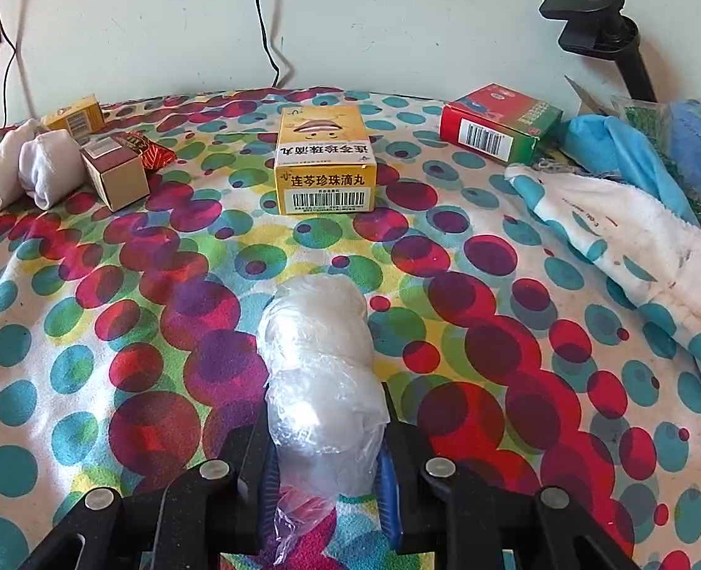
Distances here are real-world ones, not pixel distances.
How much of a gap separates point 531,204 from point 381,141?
11.7cm

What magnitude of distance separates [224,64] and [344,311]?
0.344m

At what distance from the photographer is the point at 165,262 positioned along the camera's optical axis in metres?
0.173

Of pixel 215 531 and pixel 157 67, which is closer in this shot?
pixel 215 531

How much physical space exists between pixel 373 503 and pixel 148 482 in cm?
7.4

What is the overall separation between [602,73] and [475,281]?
1.032 ft

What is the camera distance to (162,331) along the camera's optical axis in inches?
5.74

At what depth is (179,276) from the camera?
0.167 metres

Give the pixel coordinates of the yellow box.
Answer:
(325, 170)

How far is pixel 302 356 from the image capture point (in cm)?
10.1

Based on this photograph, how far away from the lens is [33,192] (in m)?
0.203

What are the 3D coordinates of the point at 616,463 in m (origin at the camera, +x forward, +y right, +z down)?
(0.110, 0.104, 0.066)

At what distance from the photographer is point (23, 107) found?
13.75 inches

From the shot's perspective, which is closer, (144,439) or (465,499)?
(465,499)

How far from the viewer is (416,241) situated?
0.619 feet

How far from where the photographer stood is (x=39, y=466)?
97 mm

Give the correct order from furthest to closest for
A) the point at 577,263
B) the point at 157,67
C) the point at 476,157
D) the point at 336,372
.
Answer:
1. the point at 157,67
2. the point at 476,157
3. the point at 577,263
4. the point at 336,372

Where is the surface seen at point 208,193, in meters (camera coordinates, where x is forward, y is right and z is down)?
(0.214, -0.084, -0.055)
